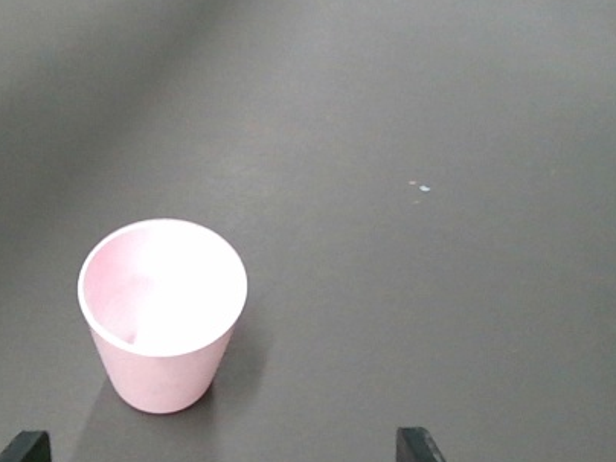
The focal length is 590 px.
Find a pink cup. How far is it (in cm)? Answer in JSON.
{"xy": [162, 284], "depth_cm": 31.3}
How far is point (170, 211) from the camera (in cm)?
40.9
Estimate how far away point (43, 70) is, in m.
0.494
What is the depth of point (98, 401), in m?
0.313
